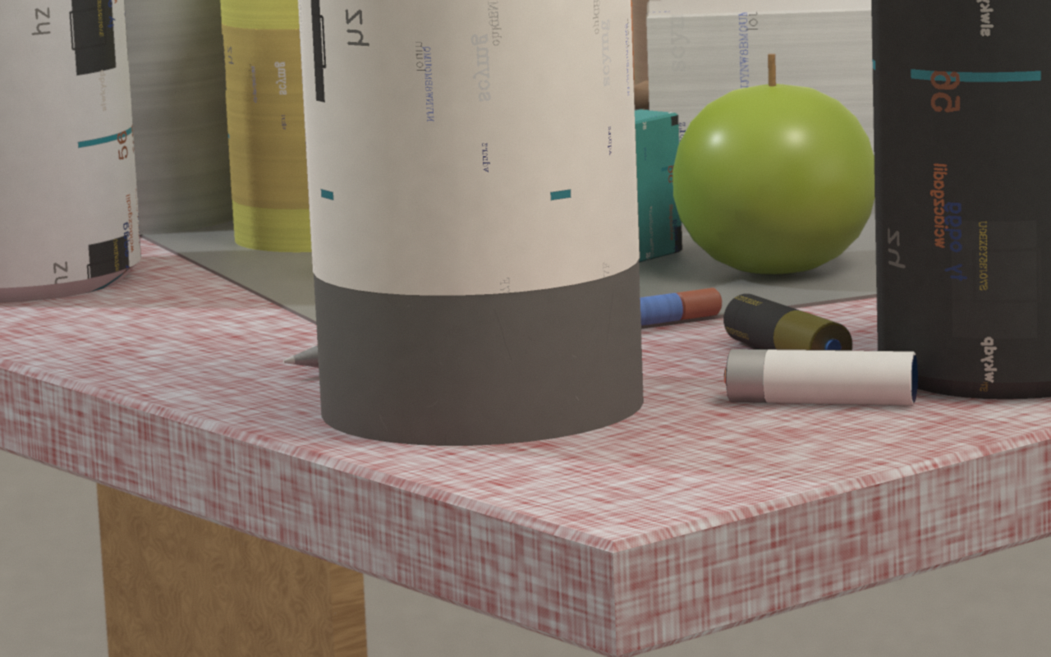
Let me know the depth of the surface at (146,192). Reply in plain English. Roughly 46.0 inches from the viewpoint.
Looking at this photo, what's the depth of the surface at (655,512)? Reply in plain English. Its depth is about 30.8 inches.
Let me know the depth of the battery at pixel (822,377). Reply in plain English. That's 34.5 inches.
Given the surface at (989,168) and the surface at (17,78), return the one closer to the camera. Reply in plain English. The surface at (989,168) is the nearer one.
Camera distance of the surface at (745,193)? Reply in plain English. Close to 40.3 inches.
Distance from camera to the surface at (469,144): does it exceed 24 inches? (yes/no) Yes
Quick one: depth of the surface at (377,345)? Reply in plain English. I'd estimate 33.8 inches.
